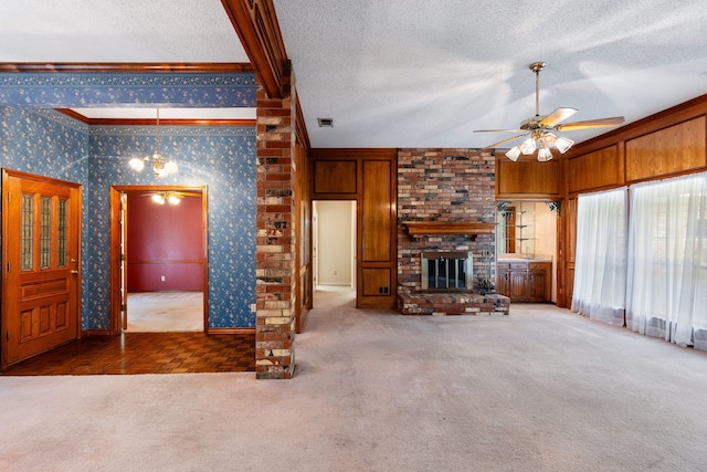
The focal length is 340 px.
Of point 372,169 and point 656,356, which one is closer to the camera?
point 656,356

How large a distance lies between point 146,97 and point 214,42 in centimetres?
94

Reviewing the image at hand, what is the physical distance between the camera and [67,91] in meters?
3.05

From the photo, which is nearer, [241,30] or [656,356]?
[241,30]

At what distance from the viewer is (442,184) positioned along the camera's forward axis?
6082 millimetres

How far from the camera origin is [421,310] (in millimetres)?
5457

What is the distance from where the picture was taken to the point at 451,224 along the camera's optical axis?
5.82 m

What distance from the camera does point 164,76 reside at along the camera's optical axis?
308 centimetres

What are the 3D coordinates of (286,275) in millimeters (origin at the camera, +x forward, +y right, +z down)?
(2957, -584, 348)

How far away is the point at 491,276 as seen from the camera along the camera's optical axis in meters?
6.01

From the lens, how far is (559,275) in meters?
6.17

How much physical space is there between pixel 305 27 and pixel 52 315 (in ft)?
13.8

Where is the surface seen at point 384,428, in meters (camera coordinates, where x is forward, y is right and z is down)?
(2.23, 0.21, 1.27)

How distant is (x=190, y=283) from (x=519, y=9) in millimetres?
7834

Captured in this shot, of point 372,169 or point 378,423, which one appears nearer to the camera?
point 378,423

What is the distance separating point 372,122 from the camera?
4.62m

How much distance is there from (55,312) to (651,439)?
564 cm

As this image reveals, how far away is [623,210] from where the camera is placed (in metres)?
4.88

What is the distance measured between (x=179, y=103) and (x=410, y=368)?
10.8 feet

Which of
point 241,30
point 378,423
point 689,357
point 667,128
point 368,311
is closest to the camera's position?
point 241,30

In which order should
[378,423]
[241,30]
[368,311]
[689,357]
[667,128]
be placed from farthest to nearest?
1. [368,311]
2. [667,128]
3. [689,357]
4. [378,423]
5. [241,30]

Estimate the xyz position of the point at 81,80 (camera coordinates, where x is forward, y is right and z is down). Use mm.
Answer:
(3055, -2460, -1407)

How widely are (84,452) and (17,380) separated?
170 centimetres
